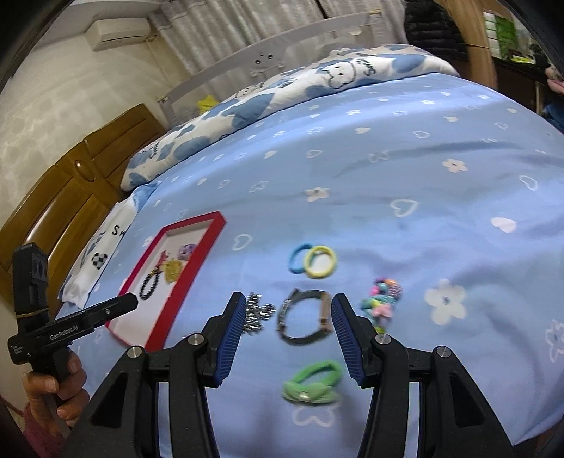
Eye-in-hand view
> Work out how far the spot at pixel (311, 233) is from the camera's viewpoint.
29.2 cm
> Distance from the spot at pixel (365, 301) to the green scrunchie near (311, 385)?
9.4 cm
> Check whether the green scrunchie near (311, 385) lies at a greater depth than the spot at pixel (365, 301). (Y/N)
N
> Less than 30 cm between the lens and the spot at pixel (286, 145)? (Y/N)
N
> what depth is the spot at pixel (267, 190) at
42.0 cm
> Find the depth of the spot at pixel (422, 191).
25.7 cm
